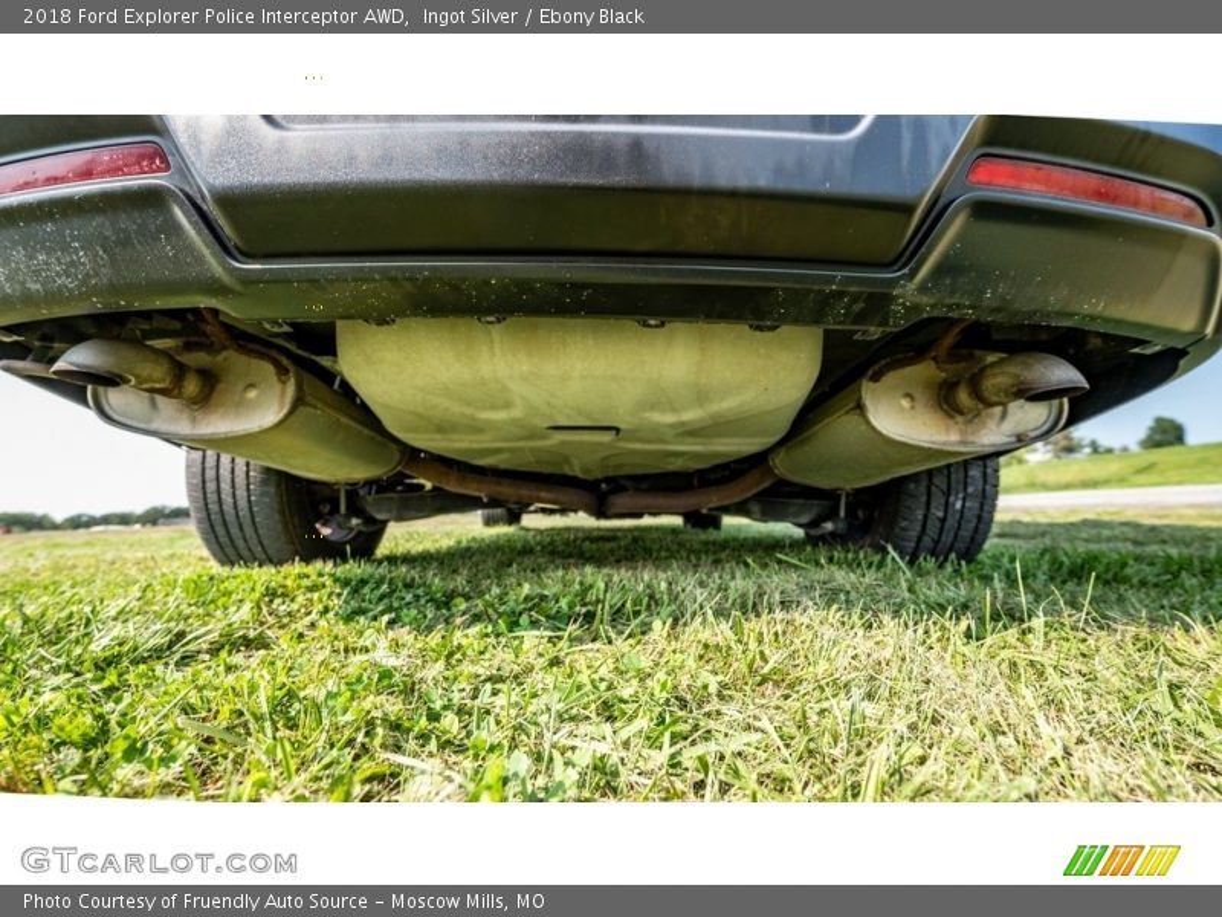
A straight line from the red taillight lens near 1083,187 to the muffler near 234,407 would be 1.164 m long.
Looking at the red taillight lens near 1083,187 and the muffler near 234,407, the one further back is the muffler.
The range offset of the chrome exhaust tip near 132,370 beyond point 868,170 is 0.205 m.
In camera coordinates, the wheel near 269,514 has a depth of 1.569 m.
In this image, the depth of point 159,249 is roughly 0.782 m.
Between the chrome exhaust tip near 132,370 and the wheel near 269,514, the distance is 0.672 m.
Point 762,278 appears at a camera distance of 0.784 m.
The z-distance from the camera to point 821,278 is 0.790 m.
